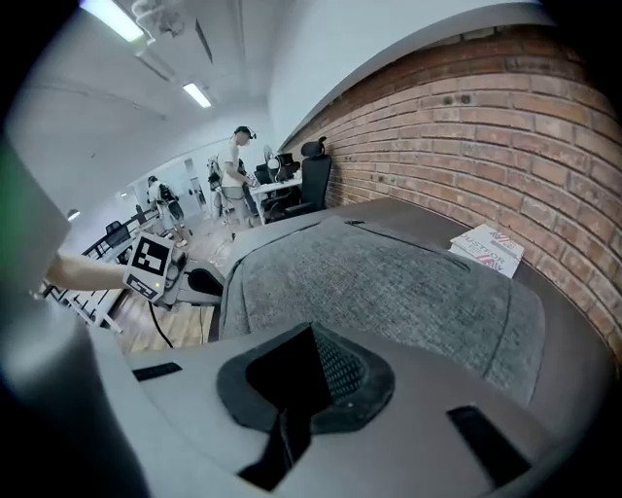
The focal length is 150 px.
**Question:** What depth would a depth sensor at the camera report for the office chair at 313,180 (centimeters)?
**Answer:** 131.4

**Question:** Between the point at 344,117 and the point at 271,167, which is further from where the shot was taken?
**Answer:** point at 271,167

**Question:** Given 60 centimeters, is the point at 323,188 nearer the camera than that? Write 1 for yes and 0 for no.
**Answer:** 0

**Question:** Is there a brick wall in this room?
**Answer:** Yes, a brick wall runs along the right side.

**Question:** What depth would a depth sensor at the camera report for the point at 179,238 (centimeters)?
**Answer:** 272.5

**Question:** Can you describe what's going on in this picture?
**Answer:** A wide fisheye view shows a grey fabric item lying on a dark surface, with some printed papers beyond it. An arm at the left is near a device carrying a black-and-white square marker. In the background, several people stand in a bright room with desks and chairs.

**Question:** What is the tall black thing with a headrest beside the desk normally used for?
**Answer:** Sitting at a desk.

